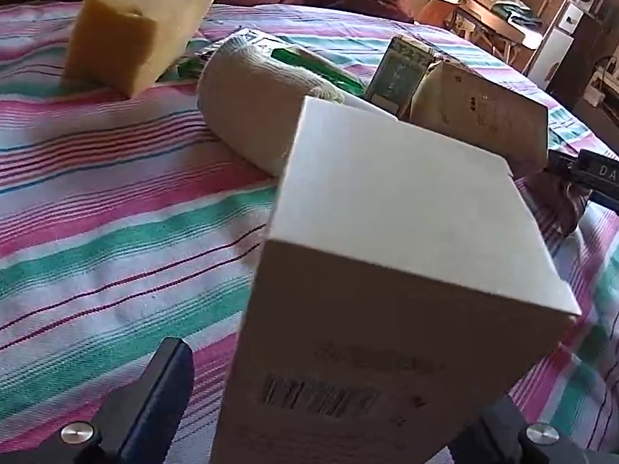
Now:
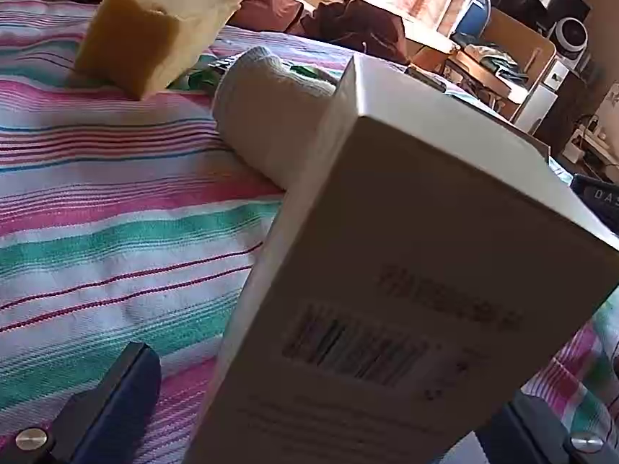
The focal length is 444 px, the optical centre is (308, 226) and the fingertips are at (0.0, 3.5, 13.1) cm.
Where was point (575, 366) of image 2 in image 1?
[569, 336]
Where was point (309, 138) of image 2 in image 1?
[286, 125]
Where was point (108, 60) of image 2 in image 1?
[95, 64]
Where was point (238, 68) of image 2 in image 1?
[217, 60]
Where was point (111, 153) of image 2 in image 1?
[102, 159]
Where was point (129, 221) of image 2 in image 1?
[120, 228]
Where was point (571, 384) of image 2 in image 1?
[565, 356]
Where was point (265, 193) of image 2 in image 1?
[252, 180]
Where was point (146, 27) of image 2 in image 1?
[125, 30]
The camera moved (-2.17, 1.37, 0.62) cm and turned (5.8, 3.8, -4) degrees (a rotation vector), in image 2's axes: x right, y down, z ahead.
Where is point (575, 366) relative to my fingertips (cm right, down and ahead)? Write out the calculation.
Match in image 1: (569, 336)
Lens distortion: too large to triangulate
Depth ≈ 20.1 cm
Right of the camera ≈ 14.5 cm
Down from the camera ≈ 7.6 cm
From the fingertips = (right, down, depth) - fingertips = (14.5, 7.6, 20.1) - (0.0, 3.5, 13.1) = (14.5, 4.1, 7.0) cm
Between the fingers? no
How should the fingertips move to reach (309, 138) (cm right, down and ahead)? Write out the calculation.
Match in image 1: (286, 125)
Lens distortion: small
Without the rotation = (286, 125) rotated by (-5.8, -3.8, 4) degrees = (262, 169)
Shift in x = 262 - 309 = -47 px
Pixels from centre = 262 - 308 = -46 px
Depth = (focal length × move right - pixels from centre × move ahead) / shift = (444 × (-2.17) - (-46) × 0.62) / (-47) = (-963.48 - (-28.52)) / (-47) = -934.96 / (-47) = 19.9 cm
Right of the camera = (x - centre x) × depth / focal length = (309 - 308) × 19.9 / 444 = 0.0 cm
Down from the camera = (y - centre y) × depth / focal length = (138 - 226) × 19.9 / 444 = -3.9 cm
From the fingertips = (right, down, depth) - fingertips = (0.0, -3.9, 19.9) - (0.0, 3.5, 13.1) = (0.0, -7.4, 6.8) cm
Between the fingers? no
